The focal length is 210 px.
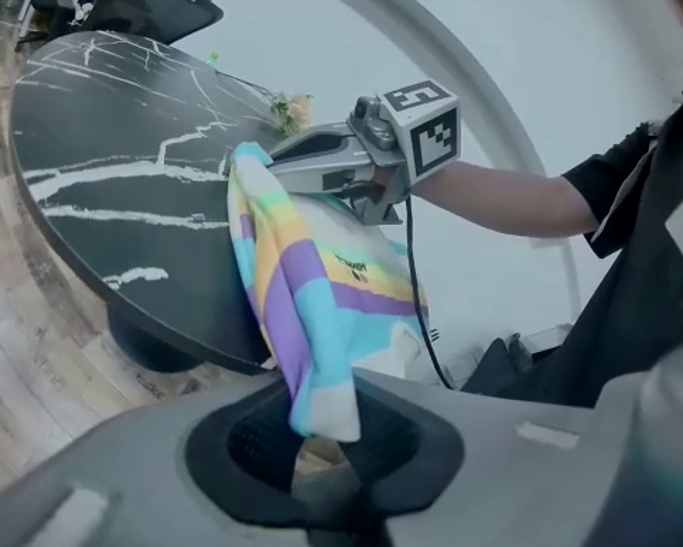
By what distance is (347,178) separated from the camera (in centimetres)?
19.1

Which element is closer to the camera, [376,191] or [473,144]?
[376,191]

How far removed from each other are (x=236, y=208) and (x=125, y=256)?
0.077 meters

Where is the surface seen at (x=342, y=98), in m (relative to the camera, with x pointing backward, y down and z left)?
(-0.818, -0.808, -0.028)

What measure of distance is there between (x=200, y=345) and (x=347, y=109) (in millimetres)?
1104

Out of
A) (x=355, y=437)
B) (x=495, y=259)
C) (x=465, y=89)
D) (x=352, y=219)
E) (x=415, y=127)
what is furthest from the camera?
(x=495, y=259)

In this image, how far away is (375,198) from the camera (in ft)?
0.764

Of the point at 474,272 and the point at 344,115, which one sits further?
the point at 474,272

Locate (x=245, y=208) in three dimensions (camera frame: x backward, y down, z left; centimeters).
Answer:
(-12.4, -4.2, 6.1)

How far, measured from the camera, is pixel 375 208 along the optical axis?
0.252 meters

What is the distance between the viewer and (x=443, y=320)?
50.81 inches

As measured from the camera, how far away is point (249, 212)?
12.2 cm

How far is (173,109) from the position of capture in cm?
14.1

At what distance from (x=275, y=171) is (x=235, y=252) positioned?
92 mm

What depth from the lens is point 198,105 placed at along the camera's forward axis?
0.188 m

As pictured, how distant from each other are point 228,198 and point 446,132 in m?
0.192

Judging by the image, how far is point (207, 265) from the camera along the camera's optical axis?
0.099 metres

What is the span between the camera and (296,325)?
4.02 inches

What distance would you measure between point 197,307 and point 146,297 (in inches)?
0.89

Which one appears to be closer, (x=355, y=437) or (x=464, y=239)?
(x=355, y=437)

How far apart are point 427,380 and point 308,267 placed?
67.11 inches

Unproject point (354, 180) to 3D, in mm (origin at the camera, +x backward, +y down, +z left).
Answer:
(-194, -89, -13)

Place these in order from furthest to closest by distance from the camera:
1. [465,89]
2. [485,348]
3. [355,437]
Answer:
[485,348] > [465,89] > [355,437]
